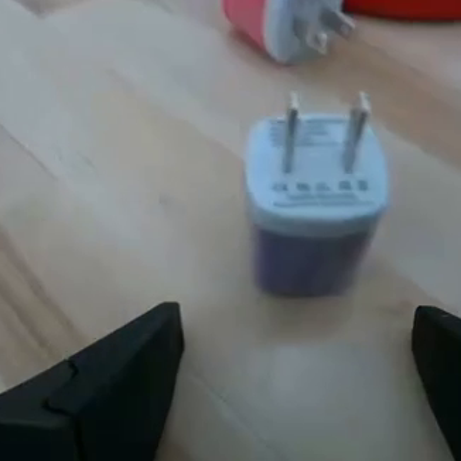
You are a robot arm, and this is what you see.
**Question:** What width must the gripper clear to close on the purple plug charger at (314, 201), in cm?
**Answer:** Around 2.8 centimetres, I'd say.

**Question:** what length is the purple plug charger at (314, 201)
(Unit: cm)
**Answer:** It comes to about 4.3 centimetres.

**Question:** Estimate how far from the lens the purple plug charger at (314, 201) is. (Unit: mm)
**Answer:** Its depth is about 89 millimetres.

